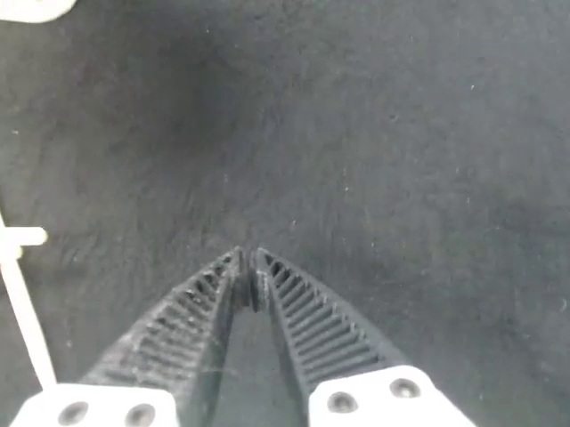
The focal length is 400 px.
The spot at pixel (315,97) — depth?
roughly 191 mm
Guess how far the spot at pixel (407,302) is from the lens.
roughly 163 mm
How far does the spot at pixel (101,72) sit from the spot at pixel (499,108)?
roughly 189 mm
